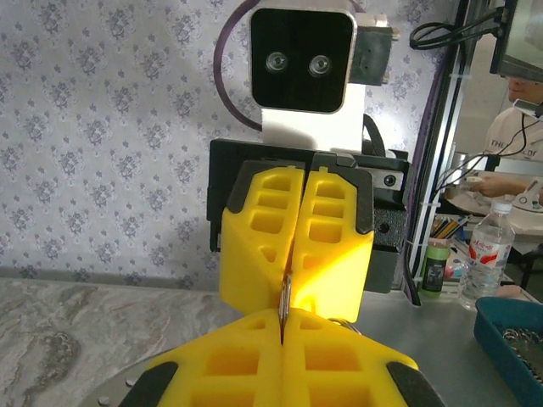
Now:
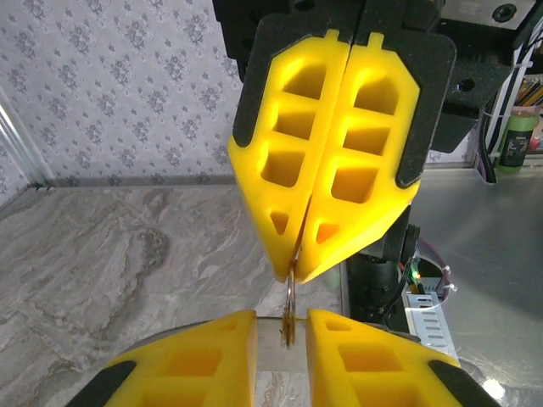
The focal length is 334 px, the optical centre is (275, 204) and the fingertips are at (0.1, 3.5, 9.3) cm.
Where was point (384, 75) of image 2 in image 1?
[332, 182]
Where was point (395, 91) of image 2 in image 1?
[342, 190]
